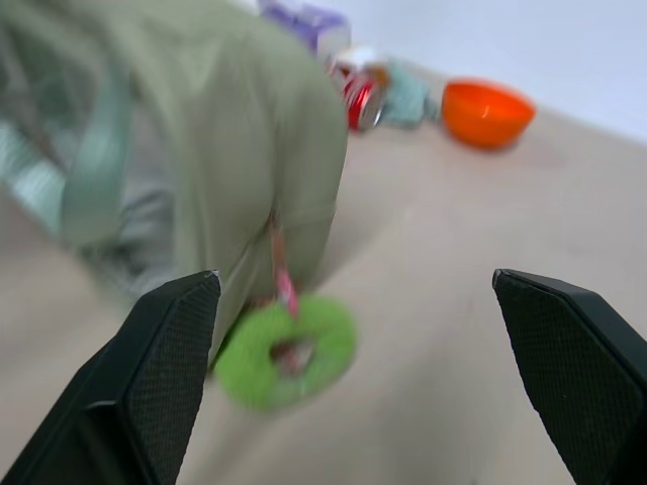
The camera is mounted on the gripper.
Which one is closer up, the spot at (x=391, y=75) or the spot at (x=292, y=381)? Use a full sentence. Answer: Between the spot at (x=292, y=381) and the spot at (x=391, y=75), the nearer to the camera turns out to be the spot at (x=292, y=381).
what's the gap in depth from the spot at (x=316, y=85) to the spot at (x=401, y=84)
Report lengths in millimeters. Use a full sentence. Answer: The distance from the camera to the spot at (x=401, y=84) exceeds that to the spot at (x=316, y=85) by 309 millimeters.
Is the gap between the camera and the spot at (x=251, y=157) smaller than 200 millimeters? Answer: yes
How much is the distance from the spot at (x=316, y=85) to the spot at (x=251, y=157)? Report lengths in millimeters. Use a full sentence. Answer: The vector from the spot at (x=316, y=85) to the spot at (x=251, y=157) has a length of 48 millimeters.
Report the depth value at the spot at (x=183, y=373). Report lengths in millimeters. Tell me briefly. Answer: The depth of the spot at (x=183, y=373) is 75 millimeters.
Estimate the distance between the camera and the spot at (x=315, y=353). Report lengths in millimeters. Use a full sentence. Answer: From where the picture was taken, the spot at (x=315, y=353) is about 225 millimeters away.
Distance from the spot at (x=183, y=373) to the spot at (x=391, y=75)? Report lengths in millimeters. Use a full sentence. Answer: The direct distance between the spot at (x=391, y=75) and the spot at (x=183, y=373) works out to 469 millimeters.
